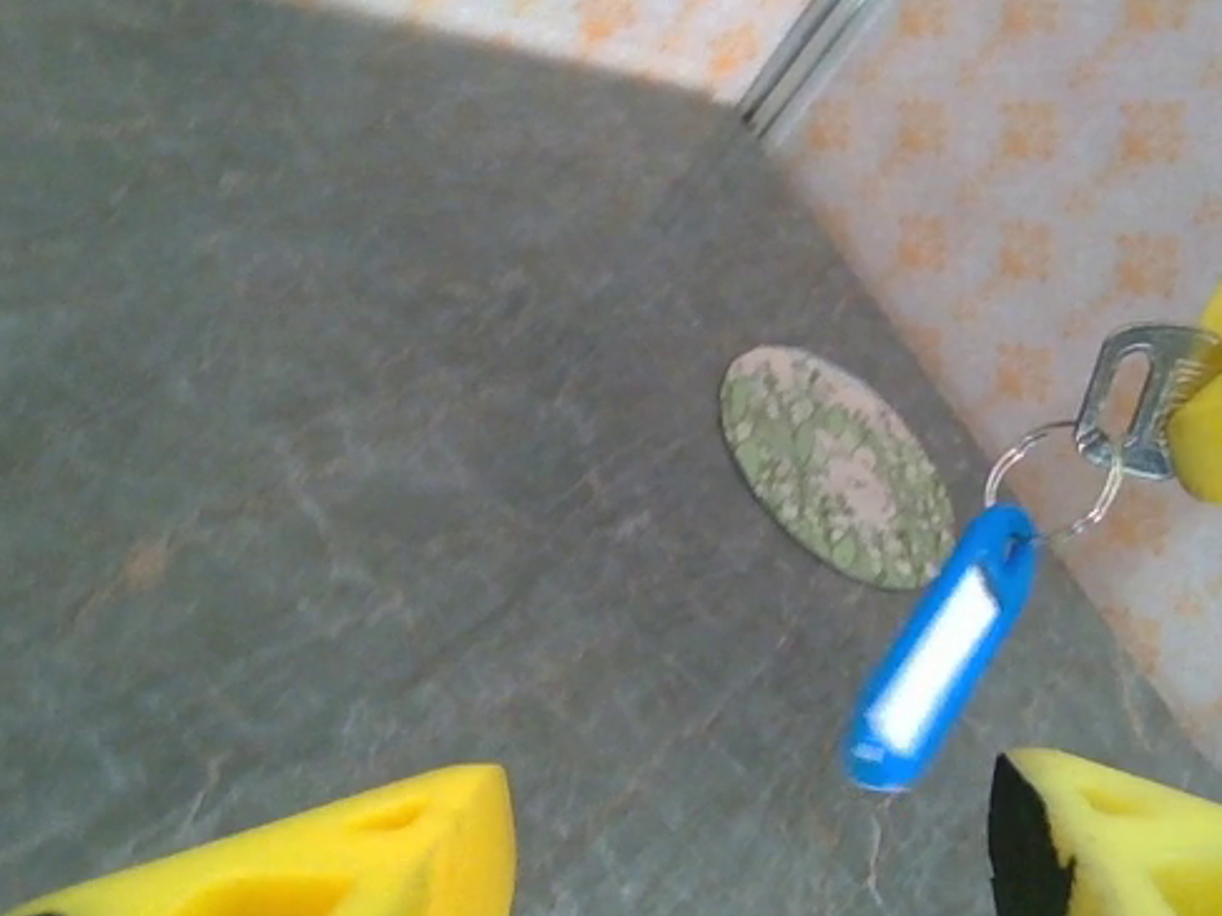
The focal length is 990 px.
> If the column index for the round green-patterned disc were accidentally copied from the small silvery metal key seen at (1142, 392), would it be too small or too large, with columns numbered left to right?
too large
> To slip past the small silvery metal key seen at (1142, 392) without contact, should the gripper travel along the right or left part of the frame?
left
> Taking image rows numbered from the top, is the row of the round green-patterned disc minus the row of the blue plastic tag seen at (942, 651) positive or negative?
negative
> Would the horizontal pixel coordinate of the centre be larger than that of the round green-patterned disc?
no
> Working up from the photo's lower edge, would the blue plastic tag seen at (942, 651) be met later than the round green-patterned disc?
no
